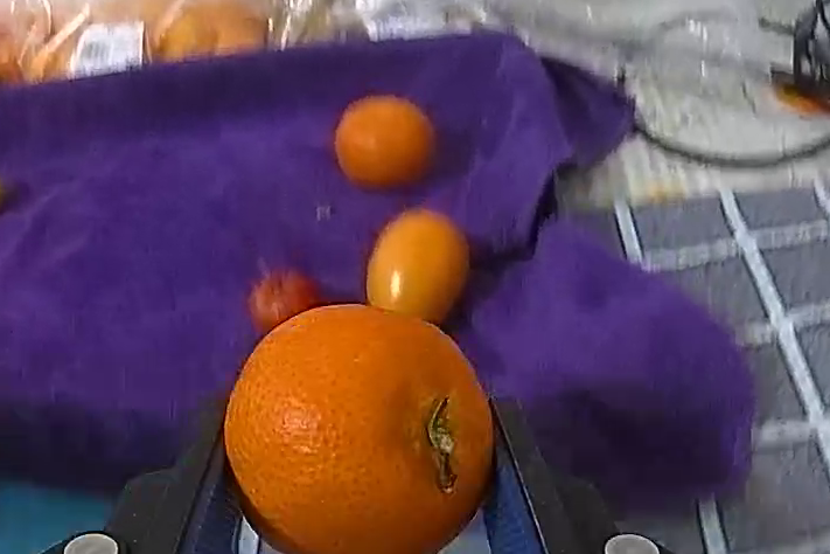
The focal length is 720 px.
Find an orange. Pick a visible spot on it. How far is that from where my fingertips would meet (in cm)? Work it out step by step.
Where the fingertips would meet: at (366, 431), depth ≈ 12.9 cm
Orange: at (356, 420), depth ≈ 9.4 cm
Ahead = object depth - fingertip depth = 9.4 - 12.9 = -3.5 cm
Right of the fingertips ≈ -0.2 cm
Down from the fingertips ≈ -1.2 cm
Total distance = √(ahead² + right² + down²) = √((-3.5)² + (-0.2)² + (-1.2)²) = 3.7 cm
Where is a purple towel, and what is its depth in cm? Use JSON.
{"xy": [77, 320], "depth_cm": 25.8}
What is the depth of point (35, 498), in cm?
20.5
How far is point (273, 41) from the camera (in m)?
0.38
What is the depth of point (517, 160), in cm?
25.5
